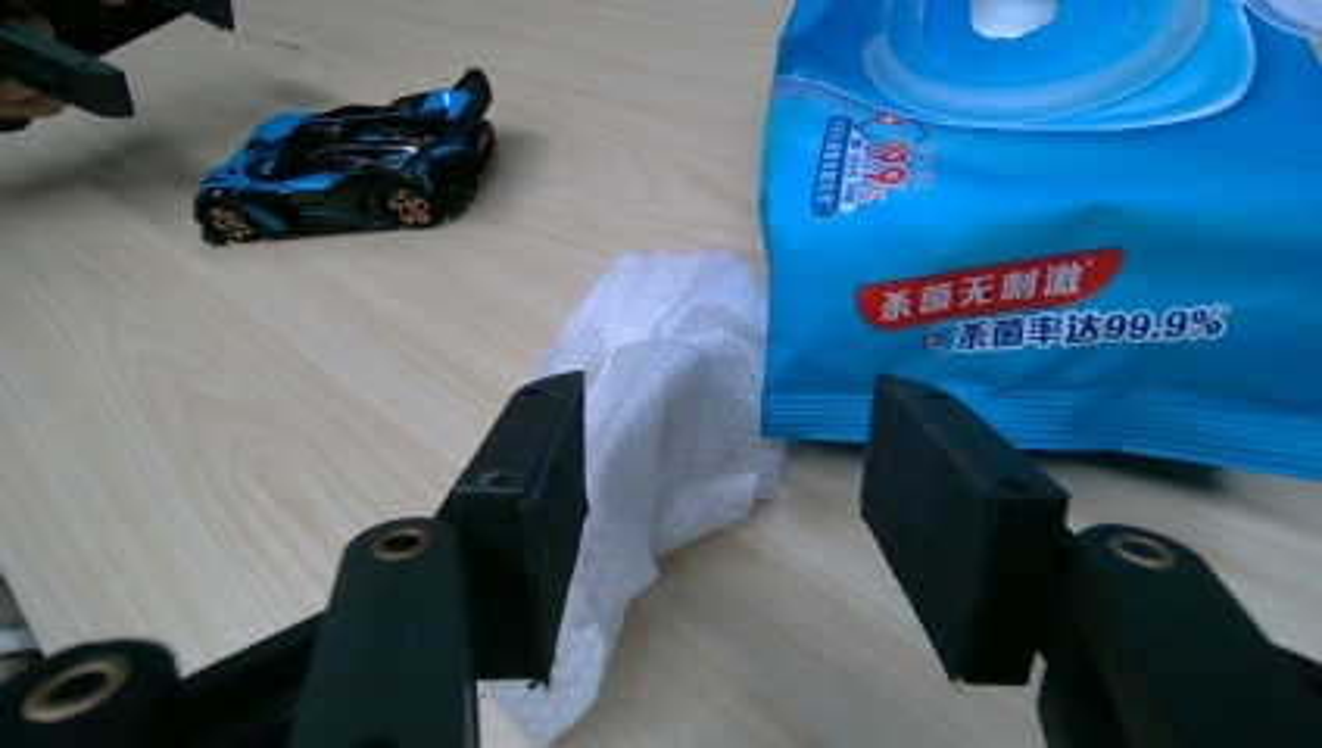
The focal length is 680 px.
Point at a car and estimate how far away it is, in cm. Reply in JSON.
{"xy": [357, 166], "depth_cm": 27.3}
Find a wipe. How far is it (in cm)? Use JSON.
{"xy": [1071, 272], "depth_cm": 13.8}
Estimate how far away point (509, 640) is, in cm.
7.5
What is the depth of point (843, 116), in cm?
17.2
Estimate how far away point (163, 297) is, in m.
0.29
